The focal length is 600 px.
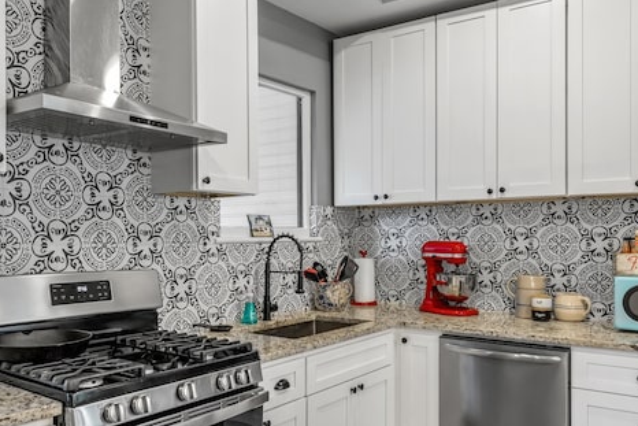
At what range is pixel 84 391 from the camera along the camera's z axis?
1524mm

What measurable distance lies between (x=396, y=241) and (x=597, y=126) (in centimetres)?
136

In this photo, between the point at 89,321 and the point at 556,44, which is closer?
the point at 89,321

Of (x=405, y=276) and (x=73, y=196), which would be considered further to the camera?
(x=405, y=276)

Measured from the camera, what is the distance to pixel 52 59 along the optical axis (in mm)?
2145

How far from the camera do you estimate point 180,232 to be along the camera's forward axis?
8.77ft

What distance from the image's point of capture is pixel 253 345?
232 cm

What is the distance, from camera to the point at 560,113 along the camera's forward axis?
296 centimetres

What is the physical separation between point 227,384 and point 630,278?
1879 mm

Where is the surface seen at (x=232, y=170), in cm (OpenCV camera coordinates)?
(-37, -18, 255)

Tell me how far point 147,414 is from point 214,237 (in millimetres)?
1294

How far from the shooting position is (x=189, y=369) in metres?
1.80

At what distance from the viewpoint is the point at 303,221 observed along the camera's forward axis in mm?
3607

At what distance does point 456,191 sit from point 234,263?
125cm

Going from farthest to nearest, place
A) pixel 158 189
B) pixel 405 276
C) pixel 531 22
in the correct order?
1. pixel 405 276
2. pixel 531 22
3. pixel 158 189

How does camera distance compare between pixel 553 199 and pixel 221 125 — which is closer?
pixel 221 125

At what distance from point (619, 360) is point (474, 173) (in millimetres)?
1179

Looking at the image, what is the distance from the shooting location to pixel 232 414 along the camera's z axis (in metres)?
1.90

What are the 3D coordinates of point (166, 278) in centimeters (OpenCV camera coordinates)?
(-67, 29, 259)

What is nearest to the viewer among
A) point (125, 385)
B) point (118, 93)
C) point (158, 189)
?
point (125, 385)

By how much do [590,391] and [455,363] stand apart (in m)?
0.59

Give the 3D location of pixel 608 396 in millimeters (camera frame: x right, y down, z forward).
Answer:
(1208, 767, 2487)

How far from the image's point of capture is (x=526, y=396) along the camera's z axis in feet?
8.69
